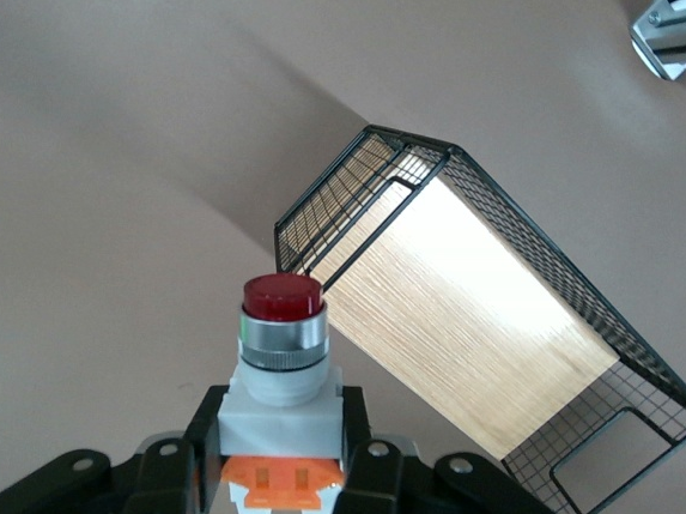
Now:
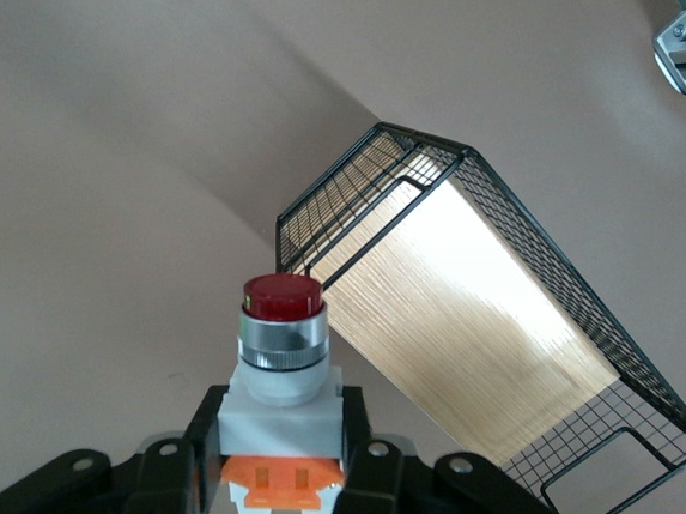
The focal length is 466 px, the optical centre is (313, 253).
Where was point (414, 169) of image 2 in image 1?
[404, 169]
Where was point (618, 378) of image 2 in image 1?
[618, 359]
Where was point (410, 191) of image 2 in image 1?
[401, 190]
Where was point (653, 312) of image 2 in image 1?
[650, 293]
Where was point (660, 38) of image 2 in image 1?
[636, 26]
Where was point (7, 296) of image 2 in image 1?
[15, 318]
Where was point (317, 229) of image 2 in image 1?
[314, 233]
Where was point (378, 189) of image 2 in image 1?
[371, 191]
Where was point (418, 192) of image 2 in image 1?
[409, 191]
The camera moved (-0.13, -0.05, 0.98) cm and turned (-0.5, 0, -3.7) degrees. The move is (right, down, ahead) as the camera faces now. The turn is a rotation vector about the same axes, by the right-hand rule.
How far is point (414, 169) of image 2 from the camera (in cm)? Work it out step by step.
In image 1: (404, 169)
Lens distortion: small
With the camera's turn undone = (404, 169) rotated by (0.5, 0, 3.7) degrees = (410, 171)
Shift in x = 410 - 414 = -4 px, too small to triangulate
Depth by eye ≈ 31.5 cm
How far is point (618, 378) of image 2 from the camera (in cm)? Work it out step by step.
In image 1: (618, 359)
Lens distortion: small
With the camera's turn undone = (618, 359) rotated by (0.5, 0, 3.7) degrees = (610, 374)
Shift in x = 610 - 618 = -8 px, too small to triangulate
Depth by eye ≈ 42.2 cm
